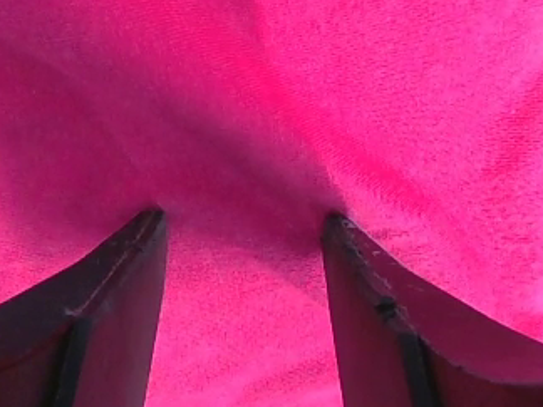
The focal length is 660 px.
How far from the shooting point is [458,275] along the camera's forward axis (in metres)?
0.181

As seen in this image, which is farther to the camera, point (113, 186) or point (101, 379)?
point (113, 186)

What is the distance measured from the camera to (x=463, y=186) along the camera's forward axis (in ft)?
0.529

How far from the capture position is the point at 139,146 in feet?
0.444

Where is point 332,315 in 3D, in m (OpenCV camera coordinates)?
(0.013, 0.024, 0.143)

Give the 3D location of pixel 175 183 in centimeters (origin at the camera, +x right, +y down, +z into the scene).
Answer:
(-2.1, -0.5, 14.3)

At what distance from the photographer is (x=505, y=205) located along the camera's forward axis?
16.8 cm

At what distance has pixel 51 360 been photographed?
0.236ft

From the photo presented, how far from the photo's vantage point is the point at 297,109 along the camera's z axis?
0.138 m

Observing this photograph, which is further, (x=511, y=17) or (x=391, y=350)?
(x=511, y=17)

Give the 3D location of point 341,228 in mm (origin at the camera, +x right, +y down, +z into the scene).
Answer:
(14, 5, 134)

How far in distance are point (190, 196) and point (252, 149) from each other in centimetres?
1.8

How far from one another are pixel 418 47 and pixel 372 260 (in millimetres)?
49

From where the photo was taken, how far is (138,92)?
12.8 cm

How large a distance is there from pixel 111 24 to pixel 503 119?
9.1 cm

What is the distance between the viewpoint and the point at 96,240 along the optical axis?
5.81 inches

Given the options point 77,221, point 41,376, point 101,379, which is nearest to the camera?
point 41,376

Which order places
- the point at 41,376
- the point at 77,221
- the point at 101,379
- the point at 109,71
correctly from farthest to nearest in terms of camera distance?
1. the point at 77,221
2. the point at 109,71
3. the point at 101,379
4. the point at 41,376

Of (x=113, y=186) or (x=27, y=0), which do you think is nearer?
(x=27, y=0)

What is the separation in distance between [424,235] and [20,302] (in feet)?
0.353

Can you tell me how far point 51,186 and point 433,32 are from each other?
86 millimetres

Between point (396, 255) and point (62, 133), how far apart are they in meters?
0.089

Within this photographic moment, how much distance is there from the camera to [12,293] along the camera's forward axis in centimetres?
15.2
